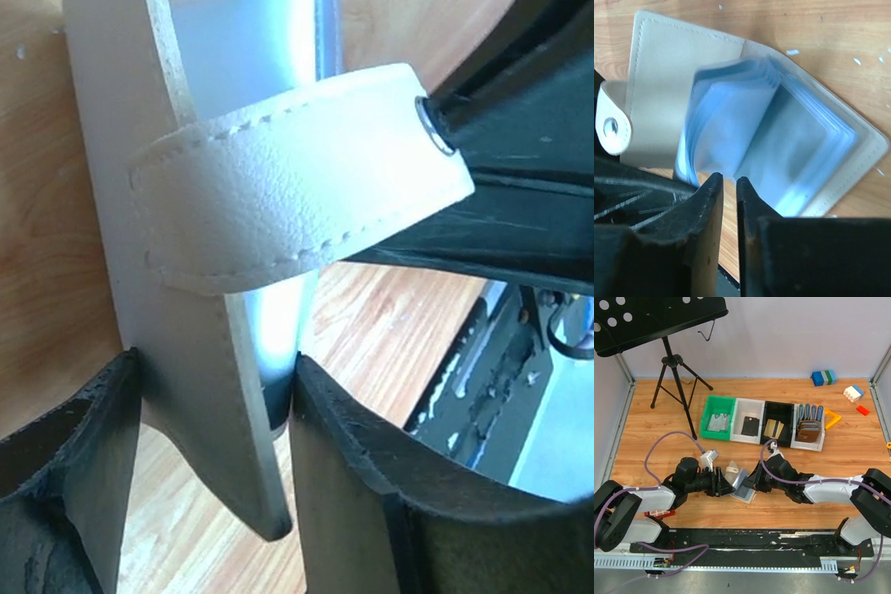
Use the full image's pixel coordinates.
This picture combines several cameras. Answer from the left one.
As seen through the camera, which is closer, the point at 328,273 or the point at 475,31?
the point at 328,273

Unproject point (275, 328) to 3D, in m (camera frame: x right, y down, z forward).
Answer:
(-0.005, 0.006, 0.122)

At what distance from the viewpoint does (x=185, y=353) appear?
11.9cm

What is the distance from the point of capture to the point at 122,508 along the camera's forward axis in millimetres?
114

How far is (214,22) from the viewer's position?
0.374 feet

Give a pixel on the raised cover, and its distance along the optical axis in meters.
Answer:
(177, 302), 0.115 meters

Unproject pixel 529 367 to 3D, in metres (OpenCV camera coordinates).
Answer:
(0.152, 0.046, 0.418)

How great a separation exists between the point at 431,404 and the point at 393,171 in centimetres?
23.4

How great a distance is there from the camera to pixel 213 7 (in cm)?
11.5

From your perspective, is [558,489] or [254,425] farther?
[558,489]

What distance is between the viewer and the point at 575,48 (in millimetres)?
134

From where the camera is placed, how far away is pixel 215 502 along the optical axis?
19.0 centimetres

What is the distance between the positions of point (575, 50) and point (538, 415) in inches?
14.03

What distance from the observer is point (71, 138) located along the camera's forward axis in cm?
14.3

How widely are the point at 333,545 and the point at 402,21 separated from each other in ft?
0.808

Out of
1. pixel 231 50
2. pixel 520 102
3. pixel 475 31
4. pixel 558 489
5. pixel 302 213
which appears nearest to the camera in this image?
pixel 302 213

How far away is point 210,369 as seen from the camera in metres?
0.114

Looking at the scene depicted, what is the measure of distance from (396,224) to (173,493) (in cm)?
11.5
